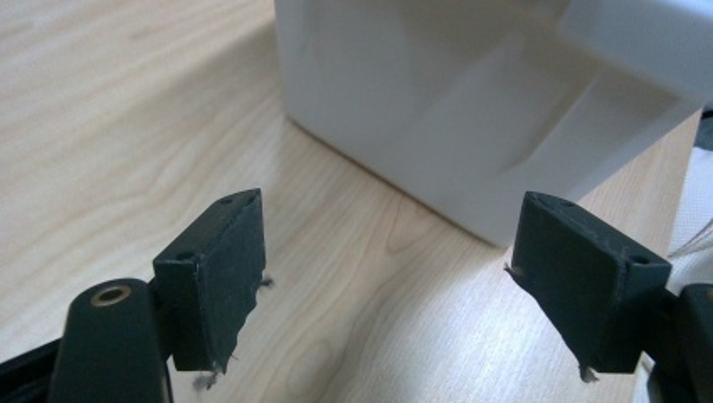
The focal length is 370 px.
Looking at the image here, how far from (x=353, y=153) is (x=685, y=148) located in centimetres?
23.9

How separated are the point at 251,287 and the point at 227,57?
207mm

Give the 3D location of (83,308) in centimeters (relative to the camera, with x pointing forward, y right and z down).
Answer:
(6.1, -4.6, 1.8)

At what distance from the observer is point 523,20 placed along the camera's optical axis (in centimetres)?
10.6

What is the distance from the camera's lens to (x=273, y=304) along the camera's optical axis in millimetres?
164

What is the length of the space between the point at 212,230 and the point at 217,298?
1.4 cm

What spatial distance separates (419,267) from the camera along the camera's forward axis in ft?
0.599

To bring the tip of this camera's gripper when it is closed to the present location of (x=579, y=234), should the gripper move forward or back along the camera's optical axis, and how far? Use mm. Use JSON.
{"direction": "back", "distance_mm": 36}

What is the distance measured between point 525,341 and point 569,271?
10.7 cm

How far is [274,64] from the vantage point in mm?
249

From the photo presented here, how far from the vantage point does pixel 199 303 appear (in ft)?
0.221

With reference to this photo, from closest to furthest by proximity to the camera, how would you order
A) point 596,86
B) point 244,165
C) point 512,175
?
point 596,86 → point 512,175 → point 244,165

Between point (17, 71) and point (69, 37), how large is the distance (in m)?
0.039

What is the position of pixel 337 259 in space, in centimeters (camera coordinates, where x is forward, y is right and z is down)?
(18.0, -1.0, 2.8)

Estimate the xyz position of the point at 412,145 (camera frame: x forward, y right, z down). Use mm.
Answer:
(172, 26, -27)

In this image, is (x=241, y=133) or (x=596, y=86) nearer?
(x=596, y=86)

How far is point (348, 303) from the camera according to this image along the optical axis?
16.9cm

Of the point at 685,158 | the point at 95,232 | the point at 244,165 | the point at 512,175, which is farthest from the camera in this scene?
the point at 685,158

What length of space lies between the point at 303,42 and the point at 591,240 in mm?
139

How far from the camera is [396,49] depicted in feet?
0.458

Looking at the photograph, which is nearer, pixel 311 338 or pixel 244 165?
pixel 311 338

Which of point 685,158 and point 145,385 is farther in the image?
point 685,158

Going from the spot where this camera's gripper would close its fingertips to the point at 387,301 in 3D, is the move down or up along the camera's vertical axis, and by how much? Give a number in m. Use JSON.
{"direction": "down", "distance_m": 0.039}

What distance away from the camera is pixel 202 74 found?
0.773 feet

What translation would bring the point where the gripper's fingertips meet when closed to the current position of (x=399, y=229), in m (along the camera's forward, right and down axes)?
(0.079, 0.013, 0.007)

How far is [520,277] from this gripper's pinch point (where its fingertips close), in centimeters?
4.0

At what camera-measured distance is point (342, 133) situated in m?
0.195
